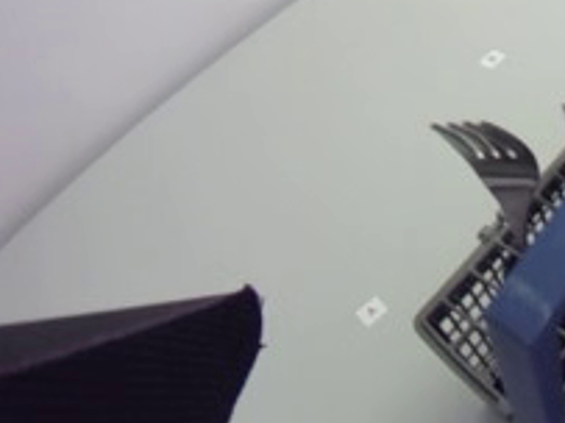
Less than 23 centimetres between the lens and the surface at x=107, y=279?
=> No.
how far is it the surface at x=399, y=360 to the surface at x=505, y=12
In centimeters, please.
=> 32.6 centimetres.
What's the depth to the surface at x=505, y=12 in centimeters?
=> 51.5 centimetres.
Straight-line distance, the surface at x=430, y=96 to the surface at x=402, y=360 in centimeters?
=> 22.6 centimetres.
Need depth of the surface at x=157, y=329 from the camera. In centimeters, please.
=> 8.0 centimetres.
